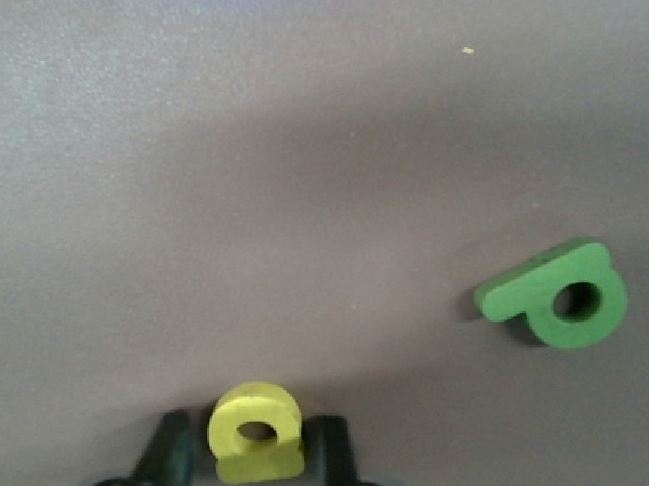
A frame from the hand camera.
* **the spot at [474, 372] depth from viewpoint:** 6.0 inches.
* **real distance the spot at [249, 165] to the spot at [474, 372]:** 3.1 inches.
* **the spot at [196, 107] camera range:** 5.4 inches.
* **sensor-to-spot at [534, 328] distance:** 5.6 inches.
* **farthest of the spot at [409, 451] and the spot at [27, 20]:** The spot at [409, 451].
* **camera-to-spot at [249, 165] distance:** 5.5 inches.
